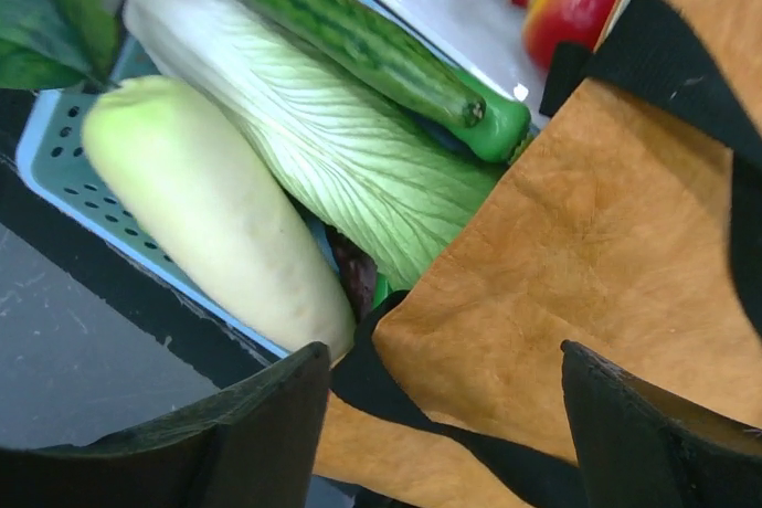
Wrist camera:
Q: How much left-right adjustment before the fingers are lined up with the blue basket at (51, 166) (millimetres)? Positive means right.
A: -249
Q: how much left or right till im lined up with the brown paper bag at (636, 221)
I need it in millimetres. Count right as positive.
A: 73
Q: how much further does the gripper need to advance to be level with the blue basket at (51, 166)
I need it in millimetres.
A: 170
